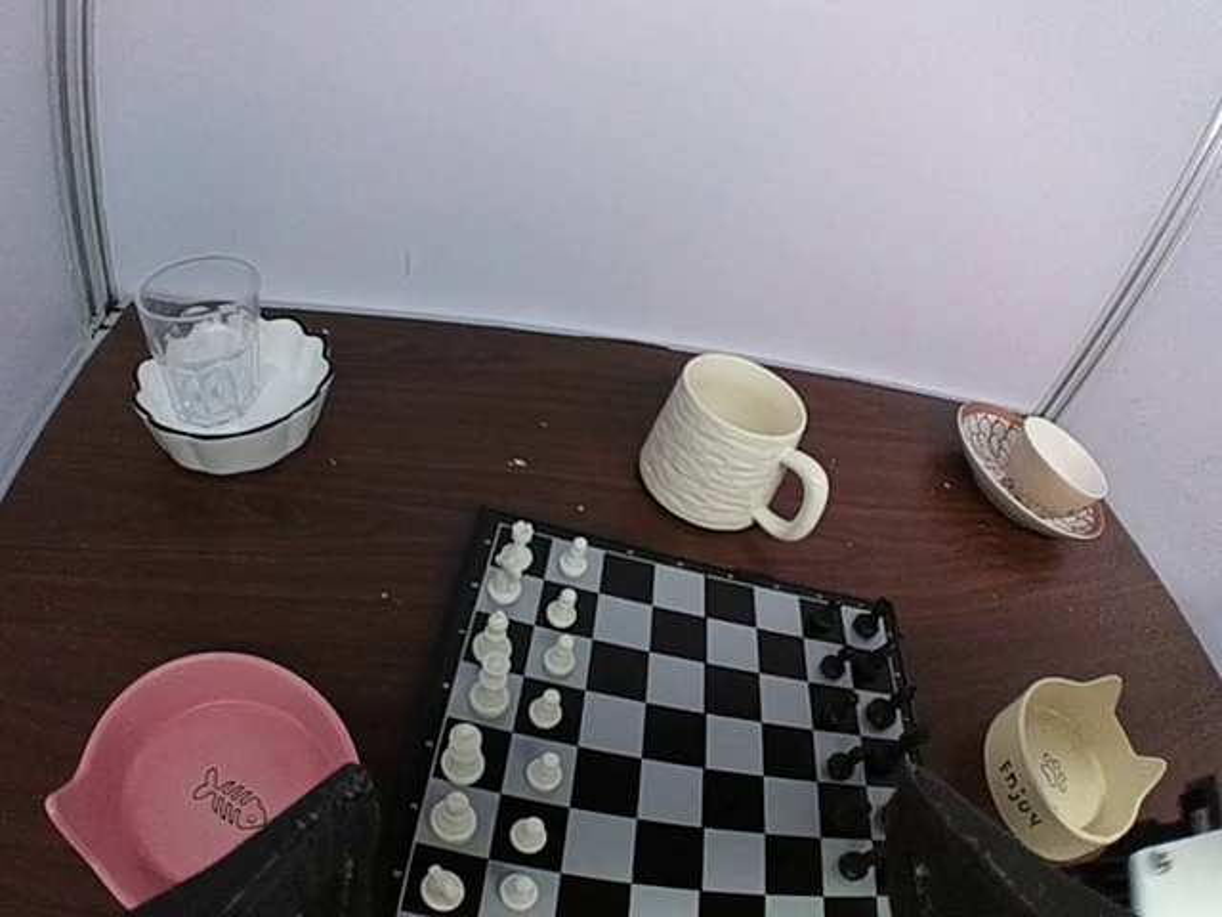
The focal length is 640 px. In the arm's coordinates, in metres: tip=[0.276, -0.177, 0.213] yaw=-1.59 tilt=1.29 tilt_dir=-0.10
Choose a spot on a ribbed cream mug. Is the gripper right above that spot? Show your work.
Ribbed cream mug: at (737, 444)
Going straight down, the gripper lands: below the picture
Offset right in the picture ≈ 0.099 m
Offset up in the picture ≈ 0.276 m
Picture right, in the arm's axes = (cos(yaw), sin(yaw)) = (cos(-1.59), sin(-1.59)) = (-0.019, -1.000)
Picture up, in the arm's axes = (-sin(yaw), cos(yaw)) = (1.000, -0.019)
Move = offset right × picture right + offset up × picture up = 0.099 × (-0.019, -1.000) + 0.276 × (1.000, -0.019) = (0.274, -0.104) m
New position = tip + move = (0.276, -0.177) + (0.274, -0.104) = (0.550, -0.281) m
Distance to move = √(0.274² + (-0.104)²) = 0.293 m
Lined up (within 0.02 m)? 0.293 ≥ 0.02, so no
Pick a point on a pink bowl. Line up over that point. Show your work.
Pink bowl: at (184, 791)
Going straight down, the gripper lands: below the picture
Offset right in the picture ≈ -0.151 m
Offset up in the picture ≈ 0.033 m
Picture right, in the arm's axes = (cos(yaw), sin(yaw)) = (cos(-1.59), sin(-1.59)) = (-0.019, -1.000)
Picture up, in the arm's axes = (-sin(yaw), cos(yaw)) = (1.000, -0.019)
Move = offset right × picture right + offset up × picture up = -0.151 × (-0.019, -1.000) + 0.033 × (1.000, -0.019) = (0.036, 0.150) m
New position = tip + move = (0.276, -0.177) + (0.036, 0.150) = (0.312, -0.027) m
Distance to move = √(0.036² + 0.150²) = 0.154 m
Already lined up (within 0.02 m)? 0.154 ≥ 0.02, so no
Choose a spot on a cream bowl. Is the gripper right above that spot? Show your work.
Cream bowl: at (1072, 767)
Going straight down, the gripper lands: below the picture
Offset right in the picture ≈ 0.377 m
Offset up in the picture ≈ 0.099 m
Picture right, in the arm's axes = (cos(yaw), sin(yaw)) = (cos(-1.59), sin(-1.59)) = (-0.019, -1.000)
Picture up, in the arm's axes = (-sin(yaw), cos(yaw)) = (1.000, -0.019)
Move = offset right × picture right + offset up × picture up = 0.377 × (-0.019, -1.000) + 0.099 × (1.000, -0.019) = (0.092, -0.379) m
New position = tip + move = (0.276, -0.177) + (0.092, -0.379) = (0.368, -0.556) m
Distance to move = √(0.092² + (-0.379)²) = 0.390 m
Lined up (within 0.02 m)? 0.390 ≥ 0.02, so no
